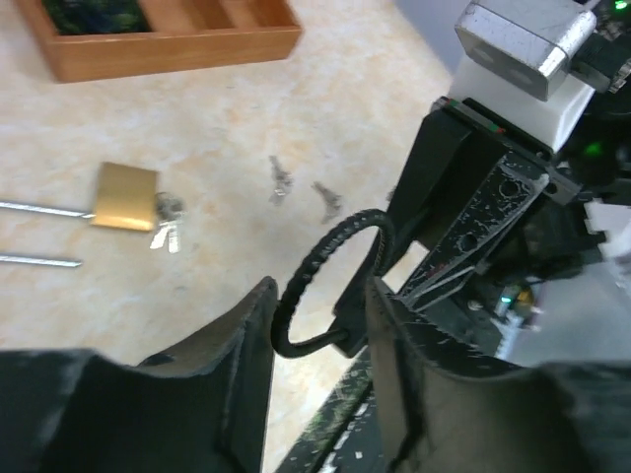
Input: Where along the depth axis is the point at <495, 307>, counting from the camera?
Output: 502 mm.
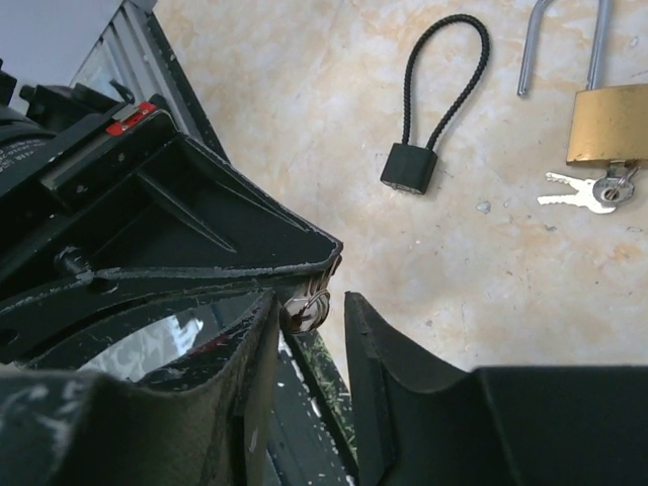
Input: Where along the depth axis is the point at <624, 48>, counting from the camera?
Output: 240 mm.
